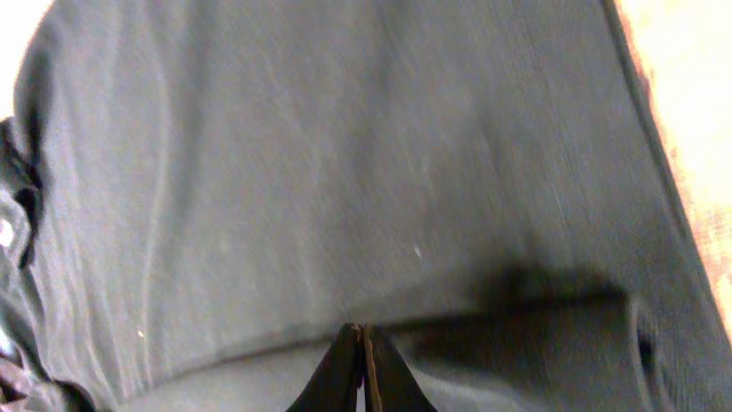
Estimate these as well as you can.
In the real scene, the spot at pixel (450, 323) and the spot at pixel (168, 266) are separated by 166 millimeters, point to point.
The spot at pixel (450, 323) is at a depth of 114 millimeters.
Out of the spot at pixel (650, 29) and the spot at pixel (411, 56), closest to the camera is the spot at pixel (650, 29).
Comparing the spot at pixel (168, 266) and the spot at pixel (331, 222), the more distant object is the spot at pixel (168, 266).
